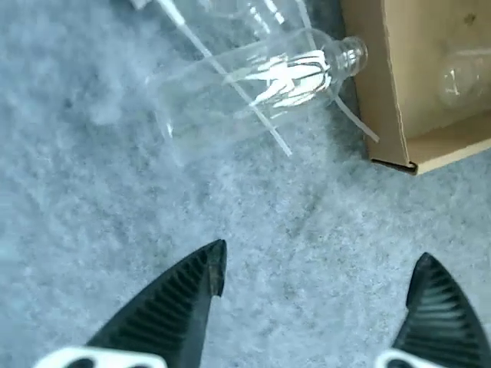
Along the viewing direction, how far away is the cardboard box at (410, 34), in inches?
Around 8.4 in.
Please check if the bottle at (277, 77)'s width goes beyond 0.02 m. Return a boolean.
True
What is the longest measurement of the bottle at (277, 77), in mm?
I'd put the bottle at (277, 77) at 119 mm.
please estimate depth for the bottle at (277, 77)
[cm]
The bottle at (277, 77) sits about 19.6 cm away.
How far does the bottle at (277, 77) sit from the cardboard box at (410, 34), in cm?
Around 9.1 cm.
